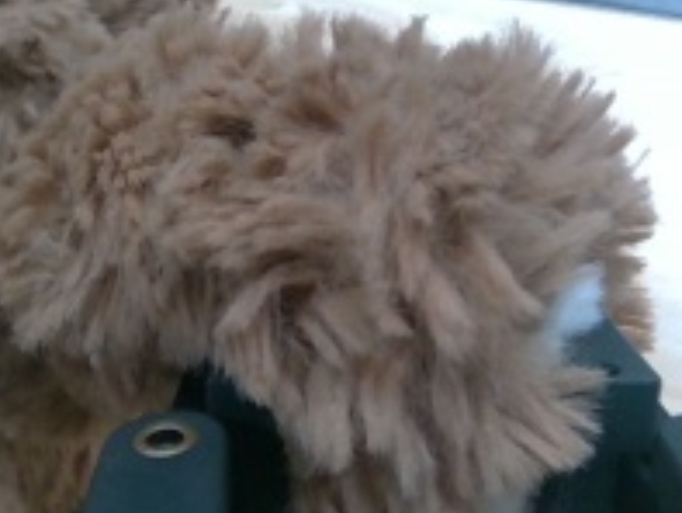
Question: Say the depth of the spot at pixel <555, 112>.
[a] 96 mm
[b] 189 mm
[c] 49 mm
[d] 371 mm
Answer: a

Question: Range to the spot at pixel <188, 445>?
[a] 71 mm
[b] 101 mm
Answer: a

Question: Camera-to-spot at pixel <420, 473> range?
[a] 79 mm
[b] 719 mm
[c] 165 mm
[d] 344 mm
Answer: a

Question: In this picture, how far from the camera is the spot at pixel <174, 258>?
[a] 53 mm
[b] 147 mm
[c] 88 mm
[d] 32 mm
Answer: c

Question: What's the camera's distance to the spot at pixel <112, 476>?
[a] 501 mm
[b] 65 mm
[c] 129 mm
[d] 254 mm
Answer: b

